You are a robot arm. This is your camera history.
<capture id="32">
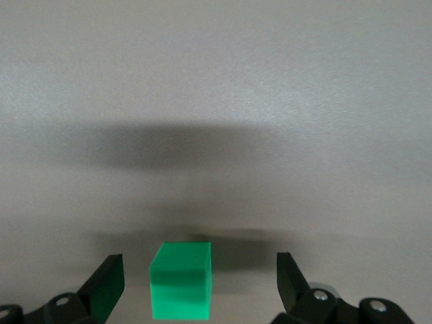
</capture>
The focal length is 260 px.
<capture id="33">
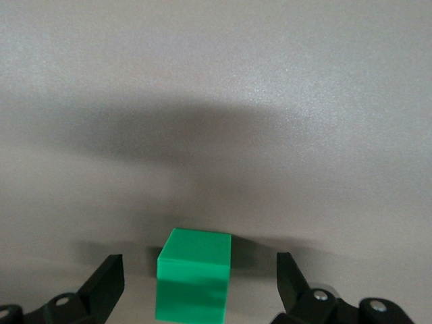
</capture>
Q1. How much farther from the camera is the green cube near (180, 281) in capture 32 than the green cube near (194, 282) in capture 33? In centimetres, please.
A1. 2.5 cm

